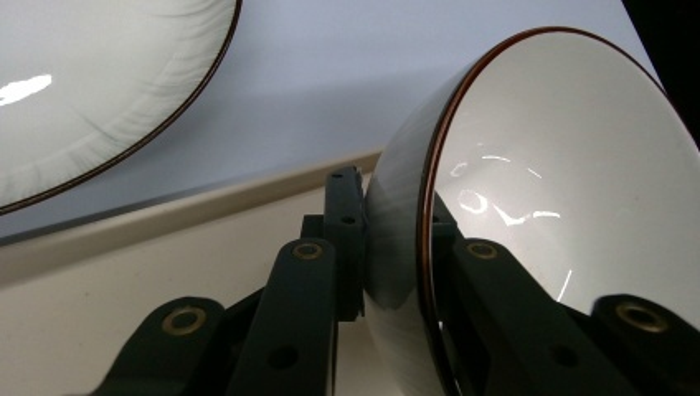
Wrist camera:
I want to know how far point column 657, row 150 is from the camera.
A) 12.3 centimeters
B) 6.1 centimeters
A)
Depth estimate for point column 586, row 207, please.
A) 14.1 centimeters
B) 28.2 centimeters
A)
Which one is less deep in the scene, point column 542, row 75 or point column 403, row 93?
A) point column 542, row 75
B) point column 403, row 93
A)
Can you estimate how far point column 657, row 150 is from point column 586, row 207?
3.0 centimeters
